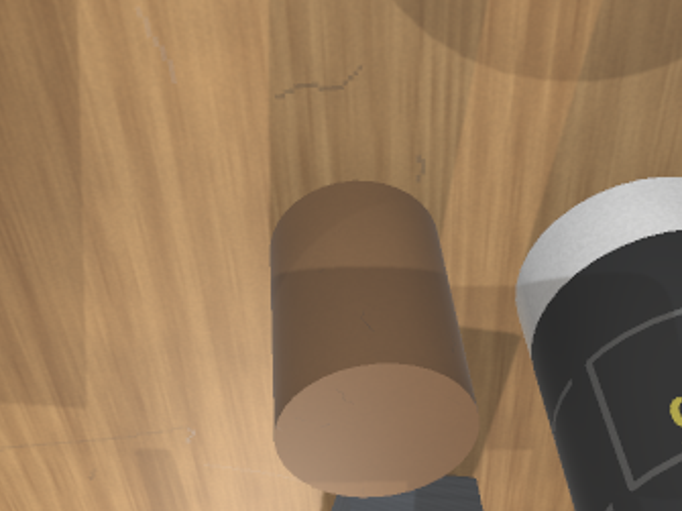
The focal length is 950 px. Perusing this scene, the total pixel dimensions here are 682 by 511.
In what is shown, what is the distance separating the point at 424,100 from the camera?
0.15 m

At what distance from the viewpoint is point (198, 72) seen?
0.15 m

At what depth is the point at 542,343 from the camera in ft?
0.54

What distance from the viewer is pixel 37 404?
193 millimetres

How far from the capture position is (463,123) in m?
0.16

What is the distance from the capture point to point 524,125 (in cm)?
15.9

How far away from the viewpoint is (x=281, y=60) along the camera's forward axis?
149 mm

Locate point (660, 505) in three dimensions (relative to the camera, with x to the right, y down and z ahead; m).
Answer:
(0.043, 0.033, 0.123)

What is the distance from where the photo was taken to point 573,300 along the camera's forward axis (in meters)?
0.16

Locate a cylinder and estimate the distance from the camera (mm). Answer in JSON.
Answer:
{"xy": [365, 345], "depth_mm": 133}

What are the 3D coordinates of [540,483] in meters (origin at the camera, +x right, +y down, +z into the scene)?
(0.048, 0.055, 0.222)
